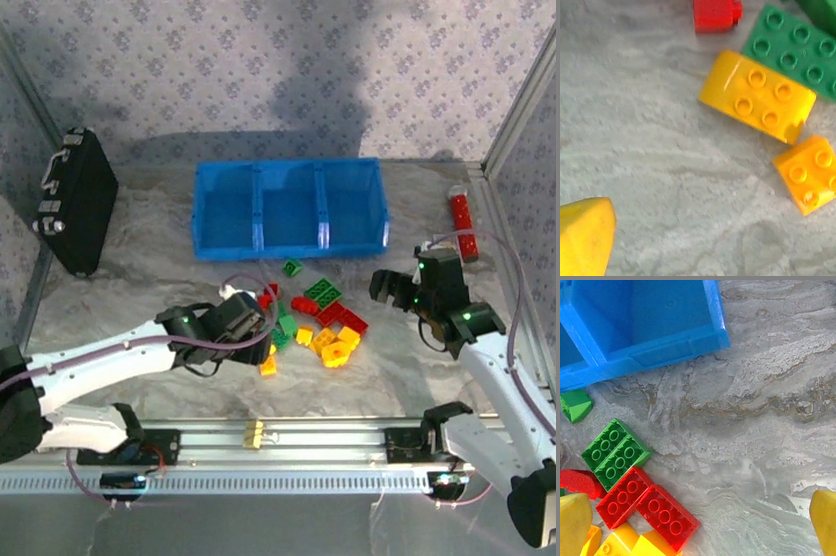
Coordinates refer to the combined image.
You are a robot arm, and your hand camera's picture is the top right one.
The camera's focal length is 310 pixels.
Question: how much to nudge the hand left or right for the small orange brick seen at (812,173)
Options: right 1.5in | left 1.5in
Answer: right 1.5in

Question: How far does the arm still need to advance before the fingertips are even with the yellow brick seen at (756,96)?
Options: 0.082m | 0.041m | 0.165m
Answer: 0.082m

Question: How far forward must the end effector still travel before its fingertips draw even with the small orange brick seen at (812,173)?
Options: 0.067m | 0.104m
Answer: 0.067m

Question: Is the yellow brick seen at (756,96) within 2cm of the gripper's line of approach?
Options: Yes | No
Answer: Yes

